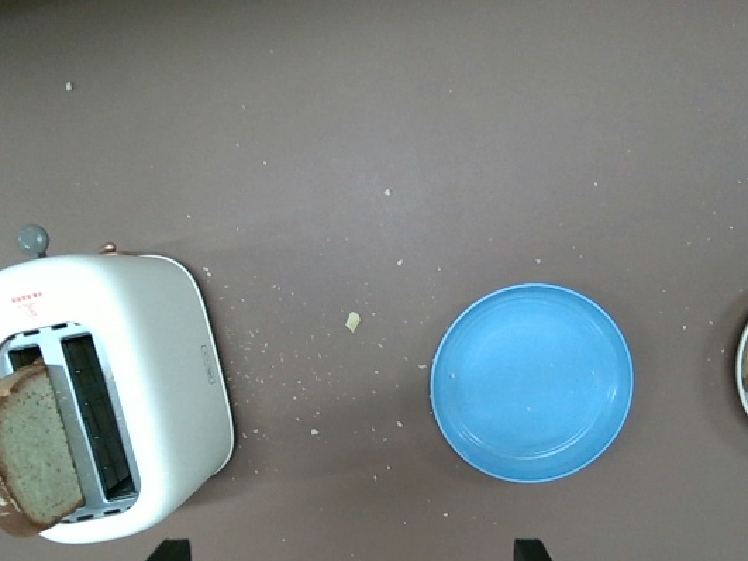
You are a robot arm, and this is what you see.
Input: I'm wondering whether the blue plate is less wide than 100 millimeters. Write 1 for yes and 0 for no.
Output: 0
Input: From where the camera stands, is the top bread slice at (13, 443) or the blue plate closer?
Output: The top bread slice
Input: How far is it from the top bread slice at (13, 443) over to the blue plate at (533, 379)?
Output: About 439 millimeters
